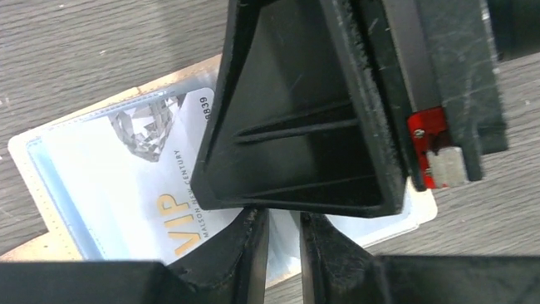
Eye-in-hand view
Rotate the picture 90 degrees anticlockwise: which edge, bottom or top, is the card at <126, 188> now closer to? bottom
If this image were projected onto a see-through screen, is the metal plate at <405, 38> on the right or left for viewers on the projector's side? right
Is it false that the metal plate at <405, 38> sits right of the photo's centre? no
